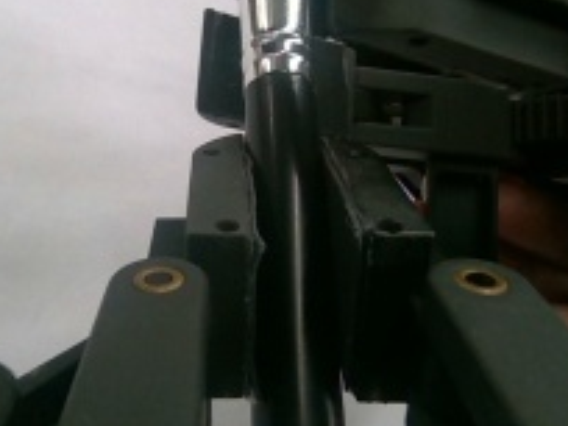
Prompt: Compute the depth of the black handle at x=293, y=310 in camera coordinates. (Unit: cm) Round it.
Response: 9 centimetres or so.

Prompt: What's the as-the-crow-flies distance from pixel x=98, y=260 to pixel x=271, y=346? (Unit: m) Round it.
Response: Just about 0.12 metres.

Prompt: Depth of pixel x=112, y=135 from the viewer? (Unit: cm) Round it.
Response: Pixel x=112, y=135 sits about 24 centimetres away.

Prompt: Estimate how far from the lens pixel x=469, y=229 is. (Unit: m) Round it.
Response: I'd estimate 0.16 metres.

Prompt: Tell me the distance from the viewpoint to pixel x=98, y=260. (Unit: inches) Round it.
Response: Around 7 inches.

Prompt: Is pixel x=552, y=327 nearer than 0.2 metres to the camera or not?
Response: yes

